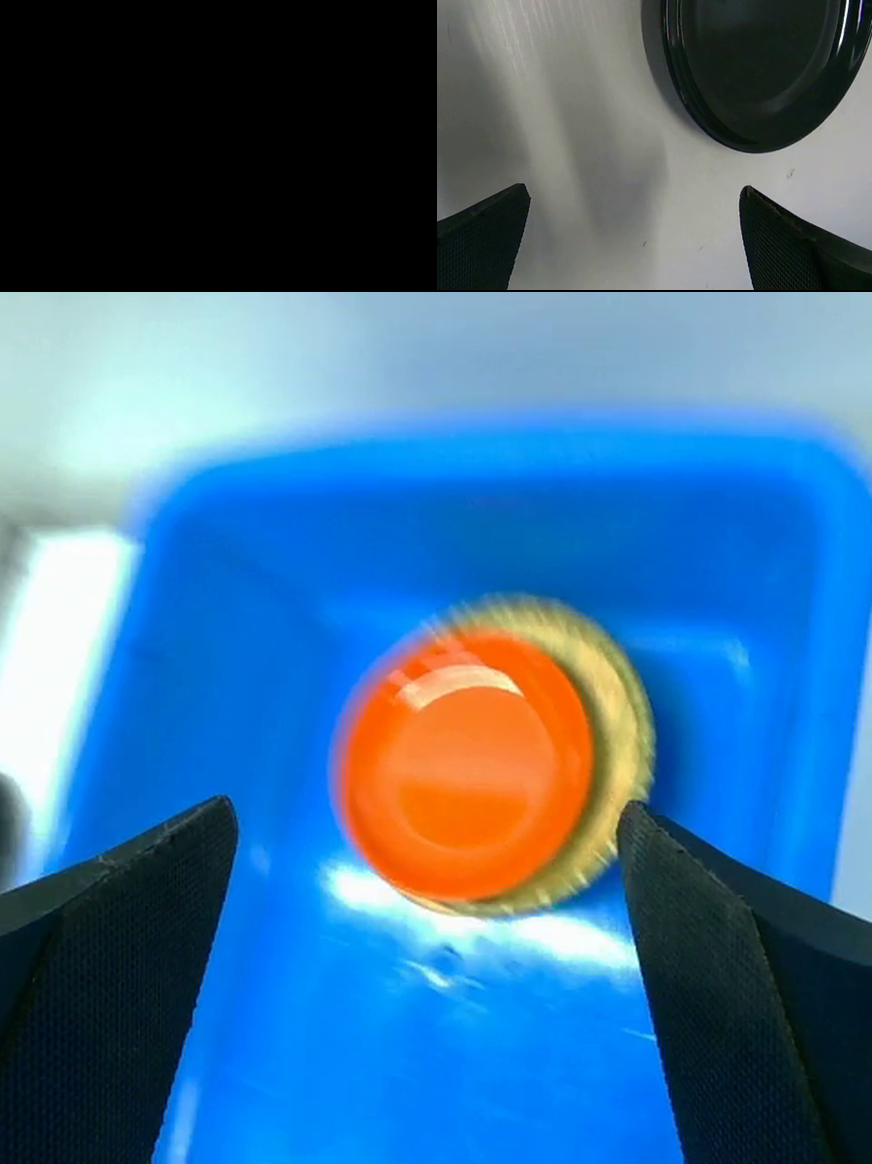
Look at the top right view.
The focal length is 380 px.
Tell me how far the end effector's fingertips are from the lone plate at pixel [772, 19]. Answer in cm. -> ~12.2cm
